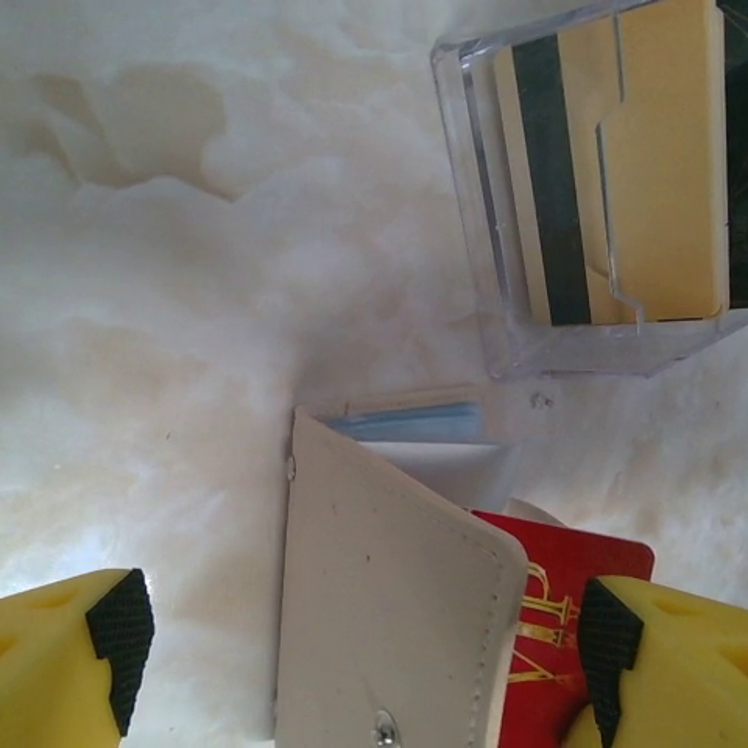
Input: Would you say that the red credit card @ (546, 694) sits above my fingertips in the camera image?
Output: No.
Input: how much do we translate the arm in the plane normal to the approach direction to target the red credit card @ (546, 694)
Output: 36mm right, 39mm down.
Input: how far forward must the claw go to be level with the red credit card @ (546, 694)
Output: Approx. 13mm.
